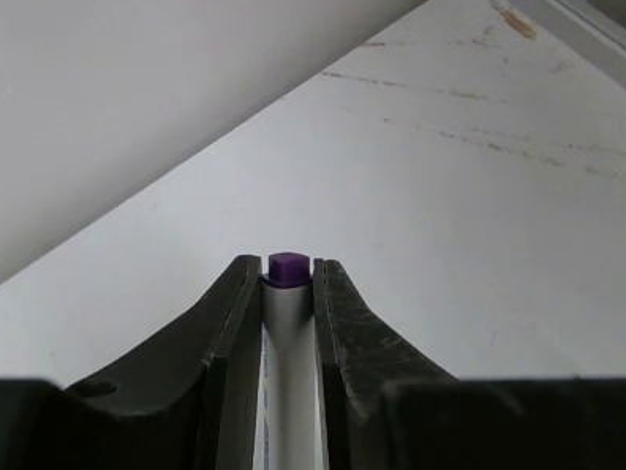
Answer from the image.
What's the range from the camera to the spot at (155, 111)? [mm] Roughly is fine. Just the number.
376
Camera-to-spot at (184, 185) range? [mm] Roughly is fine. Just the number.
389
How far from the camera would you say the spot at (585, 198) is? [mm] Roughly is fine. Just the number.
337
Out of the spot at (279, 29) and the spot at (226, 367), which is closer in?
spot at (226, 367)
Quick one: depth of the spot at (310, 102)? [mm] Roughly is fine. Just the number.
399
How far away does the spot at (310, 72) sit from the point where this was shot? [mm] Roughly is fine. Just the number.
420
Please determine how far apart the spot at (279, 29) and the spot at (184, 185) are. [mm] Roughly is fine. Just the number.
116
